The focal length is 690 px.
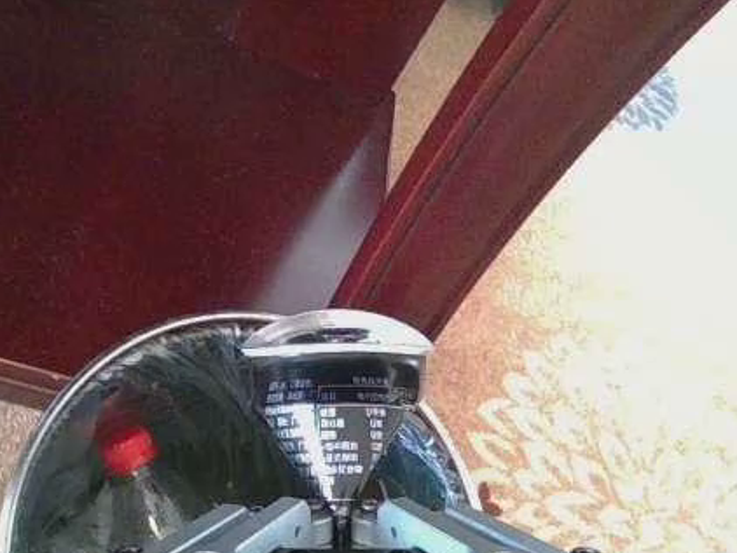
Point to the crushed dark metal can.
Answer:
(334,416)

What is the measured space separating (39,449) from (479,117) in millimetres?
265

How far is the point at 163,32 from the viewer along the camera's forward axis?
727 mm

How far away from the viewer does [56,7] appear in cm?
68.2

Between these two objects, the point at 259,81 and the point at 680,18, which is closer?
the point at 680,18

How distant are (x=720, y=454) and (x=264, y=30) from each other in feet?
2.466

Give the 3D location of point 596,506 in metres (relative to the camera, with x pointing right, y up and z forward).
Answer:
(0.247, -0.252, 0.753)

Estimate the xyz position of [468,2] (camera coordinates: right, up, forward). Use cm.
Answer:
(15.5, 43.0, 113.2)

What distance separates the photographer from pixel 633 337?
931 millimetres

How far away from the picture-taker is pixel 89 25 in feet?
2.269

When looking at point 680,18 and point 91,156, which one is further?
point 91,156

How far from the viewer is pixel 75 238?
562mm

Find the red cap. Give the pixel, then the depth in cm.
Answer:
(124, 450), 33.2 cm

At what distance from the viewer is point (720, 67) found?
58.31 inches

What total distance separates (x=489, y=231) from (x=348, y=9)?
1.373 feet

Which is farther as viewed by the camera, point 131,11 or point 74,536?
point 131,11

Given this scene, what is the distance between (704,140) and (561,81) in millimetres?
1078

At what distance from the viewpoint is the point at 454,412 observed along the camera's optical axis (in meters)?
0.739

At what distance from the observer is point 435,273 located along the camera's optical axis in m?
0.435
